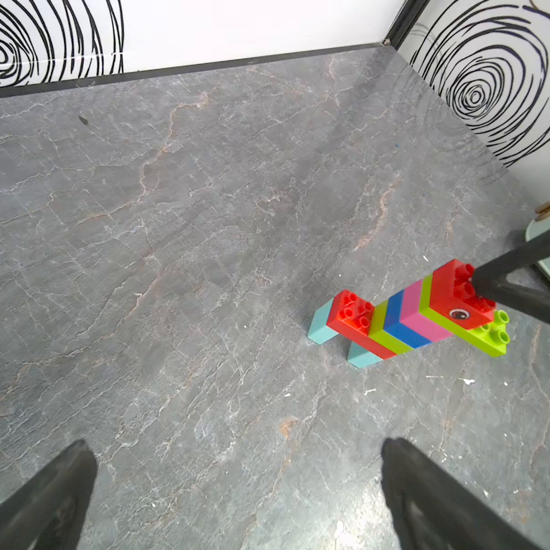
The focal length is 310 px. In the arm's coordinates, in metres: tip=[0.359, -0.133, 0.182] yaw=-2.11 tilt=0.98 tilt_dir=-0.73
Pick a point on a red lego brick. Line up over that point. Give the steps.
Red lego brick: at (456, 300)
Spot straight below the gripper: (179, 451)
Error right in the image ≈ 0.160 m
Error up in the image ≈ 0.081 m
Image right, in the arm's axes = (cos(yaw), sin(yaw)) = (cos(-2.11), sin(-2.11)) = (-0.513, -0.858)
Image up, in the arm's axes = (-sin(yaw), cos(yaw)) = (0.858, -0.513)
Move = error right * image right + error up * image up = 0.160 * (-0.513, -0.858) + 0.081 * (0.858, -0.513) = (-0.013, -0.179) m
New position = tip + move = (0.359, -0.133) + (-0.013, -0.179) = (0.346, -0.312) m
Distance to move = sqrt((-0.013)^2 + (-0.179)^2) = 0.179 m
Already lined up (within 0.02 m)? 0.179 >= 0.02, so no
